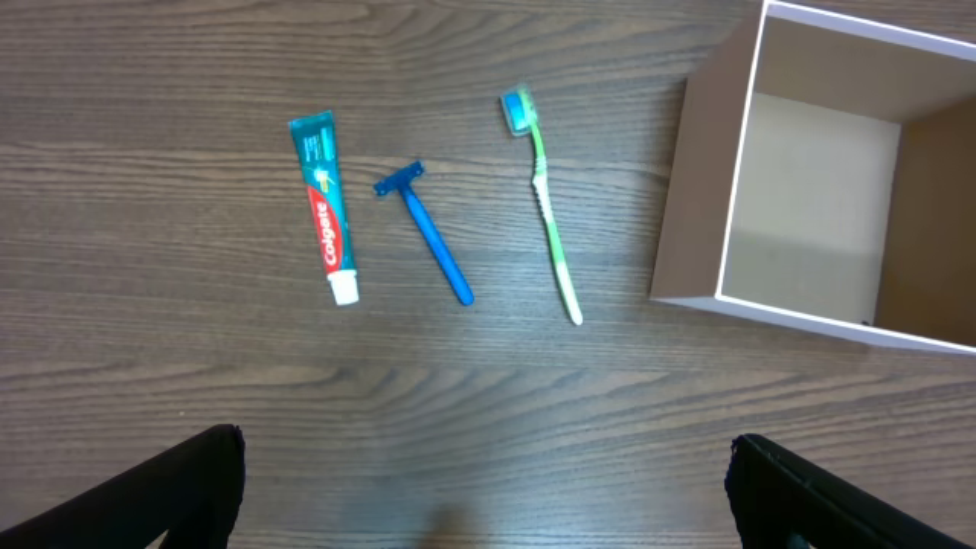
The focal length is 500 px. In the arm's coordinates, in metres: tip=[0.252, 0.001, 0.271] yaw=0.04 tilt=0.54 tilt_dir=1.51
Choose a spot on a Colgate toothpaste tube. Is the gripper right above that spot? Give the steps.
Colgate toothpaste tube: at (313, 130)
Going straight down, the gripper lands at: (464, 348)
Gap right in the picture ≈ -0.117 m
Gap up in the picture ≈ 0.162 m
Picture right, in the arm's axes = (cos(yaw), sin(yaw)) = (cos(0.04), sin(0.04)) = (0.999, 0.040)
Picture up, in the arm's axes = (-sin(yaw), cos(yaw)) = (-0.040, 0.999)
Move = gap right × picture right + gap up × picture up = -0.117 × (0.999, 0.040) + 0.162 × (-0.040, 0.999) = (-0.123, 0.157) m
Goal = tip + move = (0.252, 0.001) + (-0.123, 0.157) = (0.129, 0.158) m
Length of the move = √((-0.123)² + 0.157²) = 0.199 m
Lined up (within 0.02 m)? 0.199 ≥ 0.02, so no
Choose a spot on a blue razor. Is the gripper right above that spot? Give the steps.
Blue razor: at (398, 182)
Going straight down, the gripper lands at: (464, 348)
Gap right in the picture ≈ -0.051 m
Gap up in the picture ≈ 0.123 m
Picture right, in the arm's axes = (cos(yaw), sin(yaw)) = (cos(0.04), sin(0.04)) = (0.999, 0.040)
Picture up, in the arm's axes = (-sin(yaw), cos(yaw)) = (-0.040, 0.999)
Move = gap right × picture right + gap up × picture up = -0.051 × (0.999, 0.040) + 0.123 × (-0.040, 0.999) = (-0.056, 0.121) m
Goal = tip + move = (0.252, 0.001) + (-0.056, 0.121) = (0.196, 0.122) m
Length of the move = √((-0.056)² + 0.121²) = 0.133 m
Lined up (within 0.02 m)? 0.133 ≥ 0.02, so no
